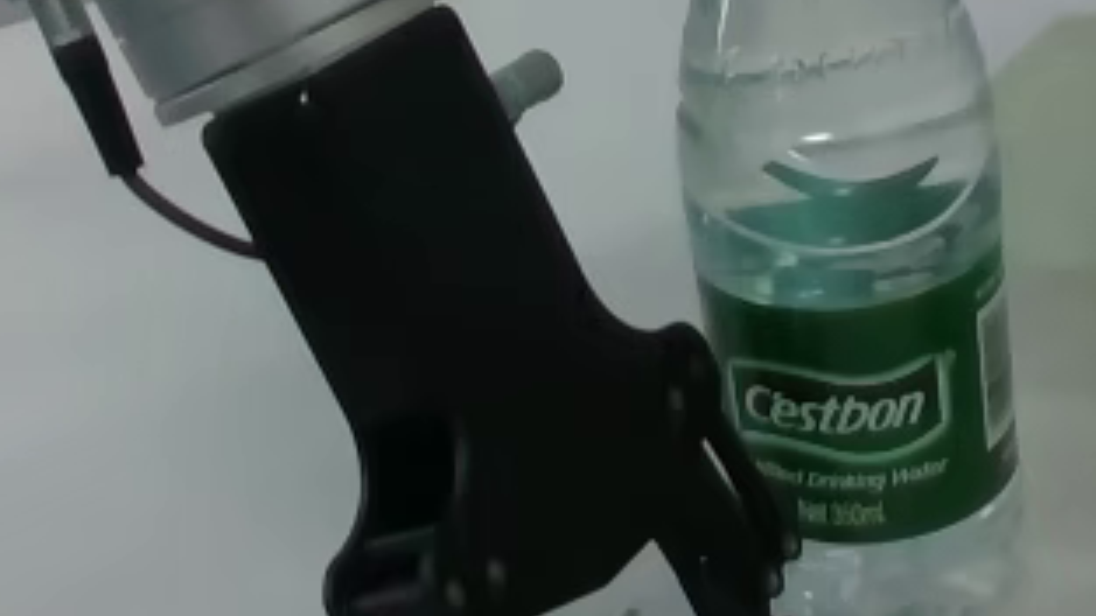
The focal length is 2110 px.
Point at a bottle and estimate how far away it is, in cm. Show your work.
Position in the image: (842, 169)
Edge pixels: (689, 201), (994, 160)
Span in pixels = √((994 − 689)² + (201 − 160)²) = 308 px
Physical span ≈ 5.7 cm
Distance = focal length × physical span / span in pixels = 2110 × 5.7 / 308 = 39.0 cm
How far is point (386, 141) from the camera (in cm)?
31.7
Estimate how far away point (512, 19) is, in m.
0.778
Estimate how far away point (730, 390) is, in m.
0.412
